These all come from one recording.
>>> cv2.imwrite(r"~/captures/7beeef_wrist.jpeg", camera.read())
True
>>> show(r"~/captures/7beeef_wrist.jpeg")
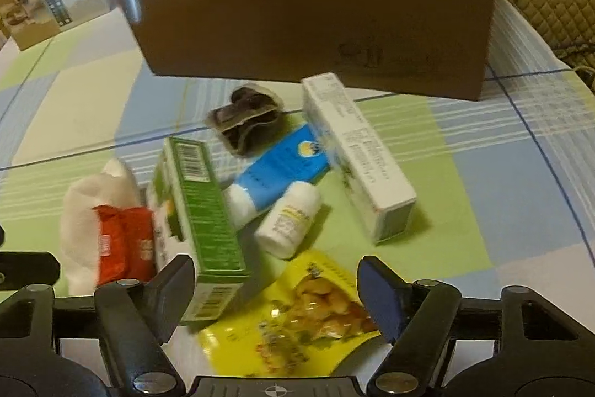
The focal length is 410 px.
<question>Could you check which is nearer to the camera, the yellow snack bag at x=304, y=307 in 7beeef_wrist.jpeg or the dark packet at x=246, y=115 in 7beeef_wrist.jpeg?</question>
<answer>The yellow snack bag</answer>
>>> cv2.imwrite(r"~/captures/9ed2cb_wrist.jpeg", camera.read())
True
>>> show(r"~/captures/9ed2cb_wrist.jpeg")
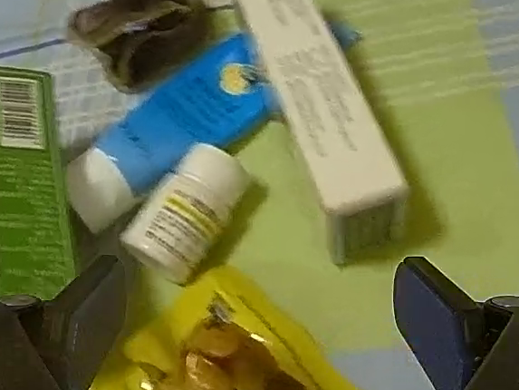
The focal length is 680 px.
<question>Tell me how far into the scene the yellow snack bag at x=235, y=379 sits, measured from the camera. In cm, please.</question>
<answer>20.3 centimetres</answer>
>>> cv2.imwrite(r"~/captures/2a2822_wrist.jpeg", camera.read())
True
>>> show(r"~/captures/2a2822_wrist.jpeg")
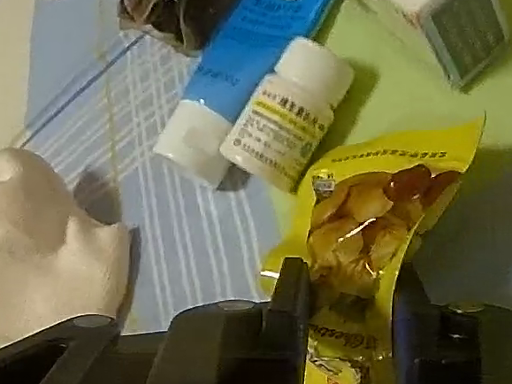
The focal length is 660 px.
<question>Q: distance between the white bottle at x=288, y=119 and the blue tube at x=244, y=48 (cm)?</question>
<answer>5.3 centimetres</answer>
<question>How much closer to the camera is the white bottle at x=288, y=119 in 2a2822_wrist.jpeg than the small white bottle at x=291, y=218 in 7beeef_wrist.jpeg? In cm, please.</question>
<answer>4.5 centimetres</answer>
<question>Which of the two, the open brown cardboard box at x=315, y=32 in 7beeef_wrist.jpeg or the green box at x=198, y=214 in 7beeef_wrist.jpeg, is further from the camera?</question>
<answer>The open brown cardboard box</answer>
